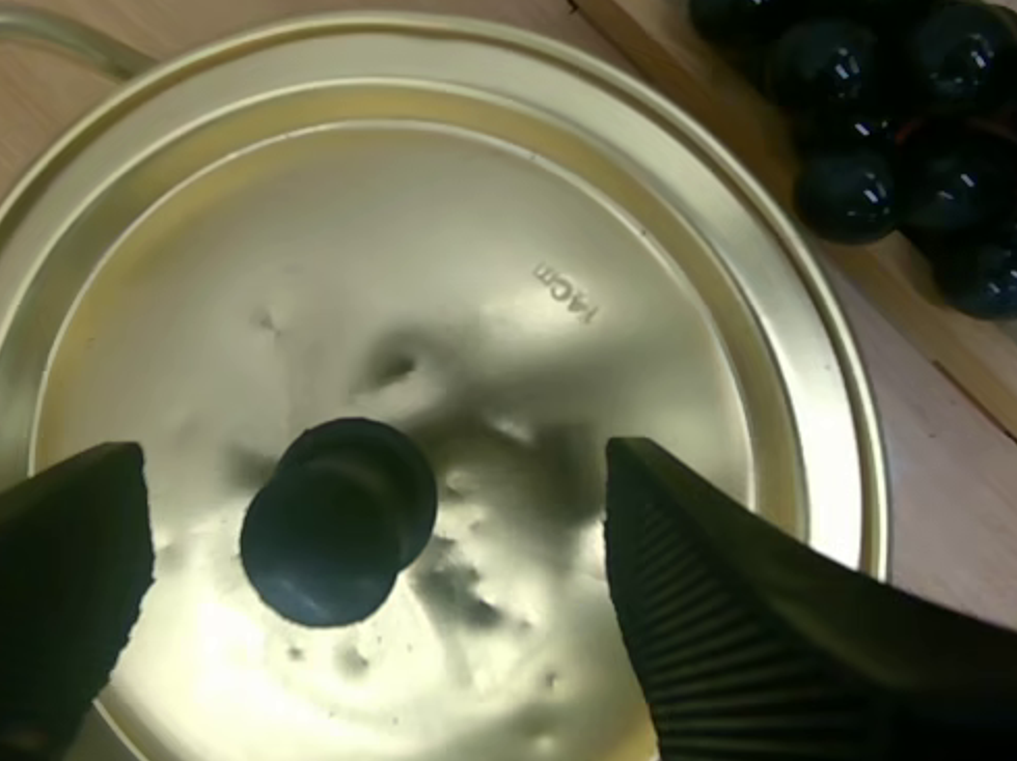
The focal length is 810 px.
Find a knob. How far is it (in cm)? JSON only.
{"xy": [337, 521], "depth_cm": 11.3}
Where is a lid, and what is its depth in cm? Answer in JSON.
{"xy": [447, 270], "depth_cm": 14.3}
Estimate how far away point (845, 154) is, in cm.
15.0
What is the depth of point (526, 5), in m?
0.21
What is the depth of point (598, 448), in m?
0.14
